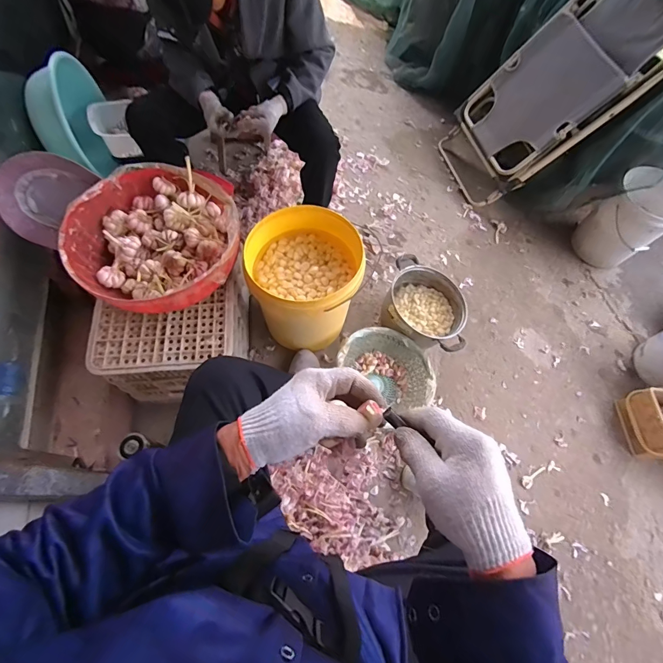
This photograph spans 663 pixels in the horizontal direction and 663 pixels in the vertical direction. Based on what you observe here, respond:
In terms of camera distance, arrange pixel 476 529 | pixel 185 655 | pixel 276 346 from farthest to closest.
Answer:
pixel 276 346, pixel 476 529, pixel 185 655

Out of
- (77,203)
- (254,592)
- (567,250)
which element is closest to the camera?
(254,592)

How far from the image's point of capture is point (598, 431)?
5.249ft

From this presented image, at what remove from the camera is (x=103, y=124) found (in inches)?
62.02

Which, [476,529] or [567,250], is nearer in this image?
[476,529]

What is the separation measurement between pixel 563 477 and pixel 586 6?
7.450 feet

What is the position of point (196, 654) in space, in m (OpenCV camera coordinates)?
(-0.096, 0.230, 0.266)

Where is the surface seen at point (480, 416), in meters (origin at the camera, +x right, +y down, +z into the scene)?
(0.577, 0.329, 1.443)

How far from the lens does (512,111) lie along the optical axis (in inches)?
79.43

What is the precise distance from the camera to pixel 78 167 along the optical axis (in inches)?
47.01

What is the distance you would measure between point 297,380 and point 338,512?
0.870m

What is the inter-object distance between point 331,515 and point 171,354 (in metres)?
0.654

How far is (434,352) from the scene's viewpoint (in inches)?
60.42

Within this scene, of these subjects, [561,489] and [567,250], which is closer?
[561,489]

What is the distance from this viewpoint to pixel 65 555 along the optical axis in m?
0.313

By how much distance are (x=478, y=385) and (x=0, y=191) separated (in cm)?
174.6

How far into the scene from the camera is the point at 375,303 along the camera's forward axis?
1.544 meters

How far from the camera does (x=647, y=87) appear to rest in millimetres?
1603

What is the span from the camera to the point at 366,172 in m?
2.002

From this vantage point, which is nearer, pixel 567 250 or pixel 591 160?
pixel 591 160

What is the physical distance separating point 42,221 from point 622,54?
98.27 inches

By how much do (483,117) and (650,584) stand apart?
2.349m

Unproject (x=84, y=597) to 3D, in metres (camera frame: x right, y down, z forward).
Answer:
(-0.204, 0.219, 0.308)
